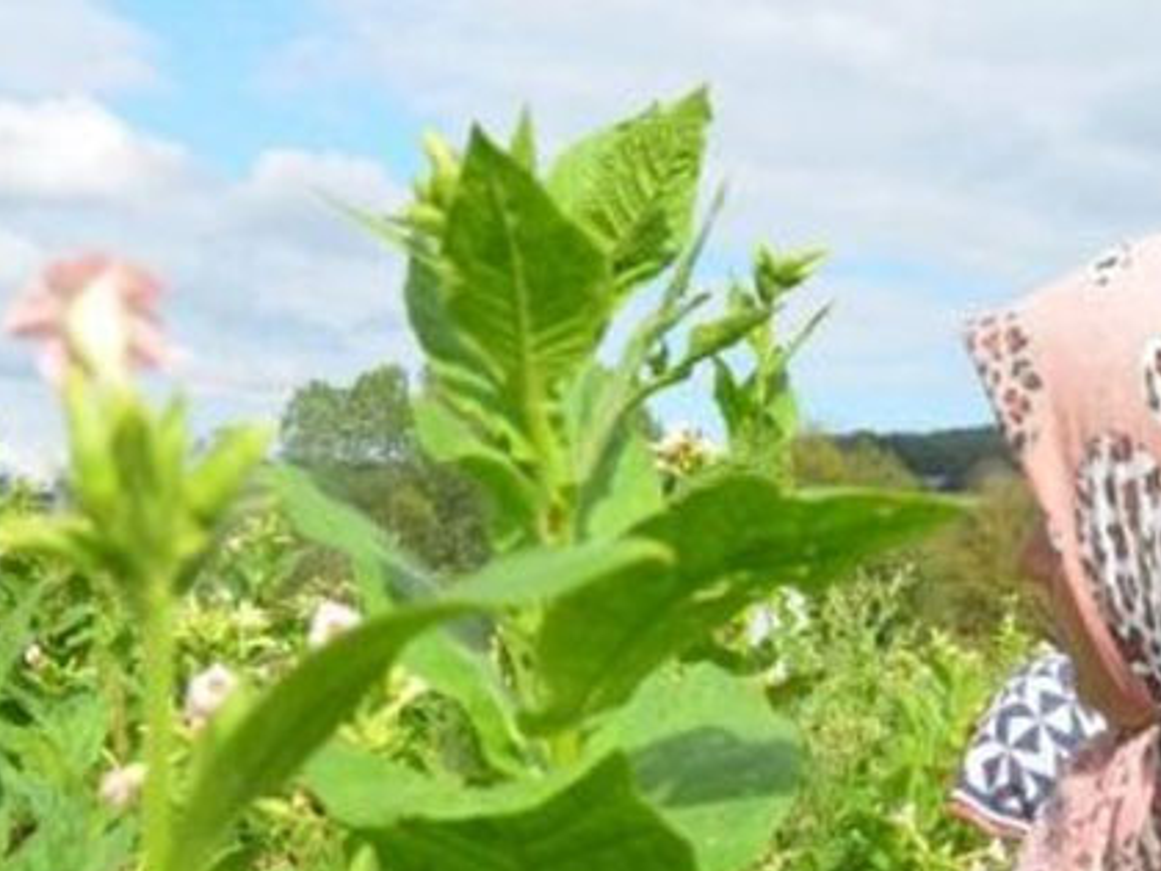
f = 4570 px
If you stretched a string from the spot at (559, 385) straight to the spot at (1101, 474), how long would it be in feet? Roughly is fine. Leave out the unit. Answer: 3
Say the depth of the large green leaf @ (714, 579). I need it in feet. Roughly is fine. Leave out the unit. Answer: 5
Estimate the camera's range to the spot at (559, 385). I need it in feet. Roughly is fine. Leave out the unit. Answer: 6
